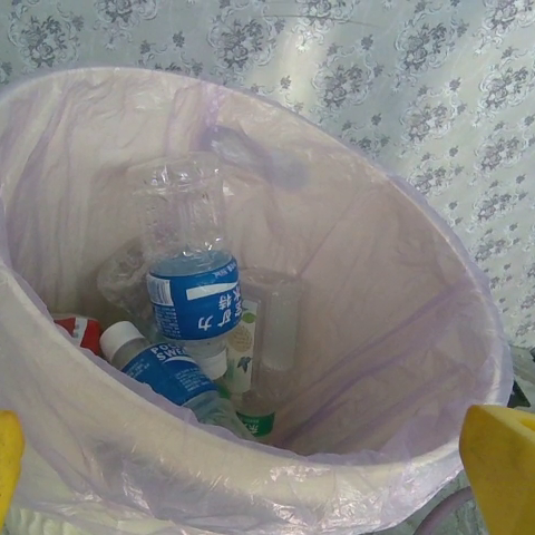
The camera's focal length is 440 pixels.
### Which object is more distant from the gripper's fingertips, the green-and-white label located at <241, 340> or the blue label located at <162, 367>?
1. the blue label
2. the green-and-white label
2. the green-and-white label

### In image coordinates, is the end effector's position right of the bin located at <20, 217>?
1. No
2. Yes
2. Yes

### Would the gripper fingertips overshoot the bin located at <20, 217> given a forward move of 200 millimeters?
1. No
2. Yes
2. Yes

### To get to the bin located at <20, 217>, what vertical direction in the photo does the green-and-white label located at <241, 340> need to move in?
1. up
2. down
1. up

